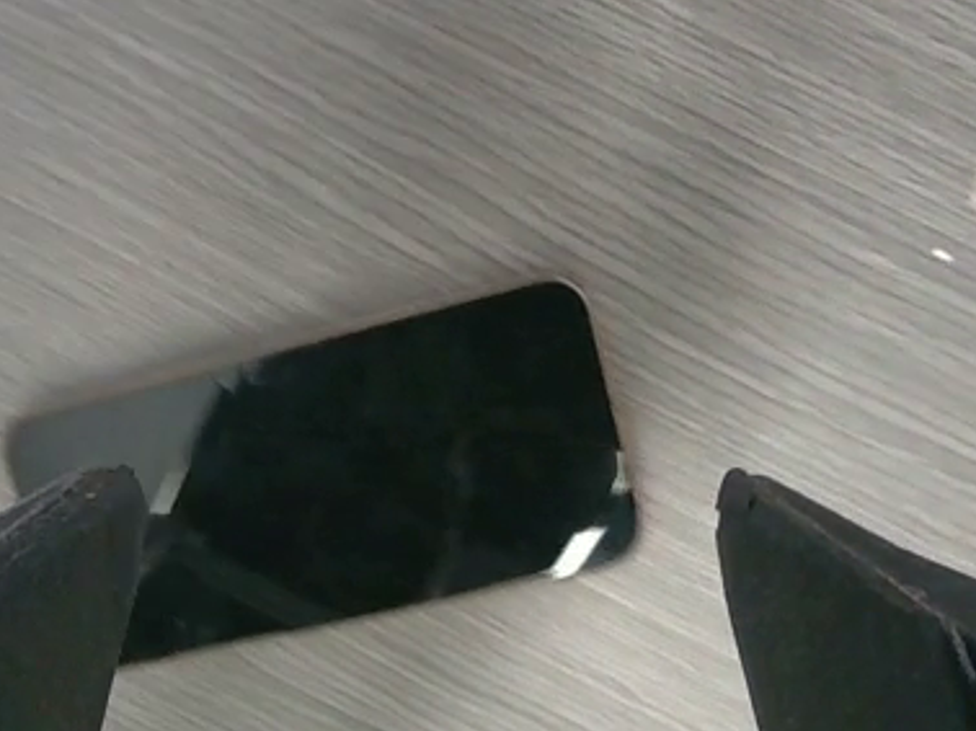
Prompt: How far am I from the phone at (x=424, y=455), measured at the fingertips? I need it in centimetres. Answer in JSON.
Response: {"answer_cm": 10.9}

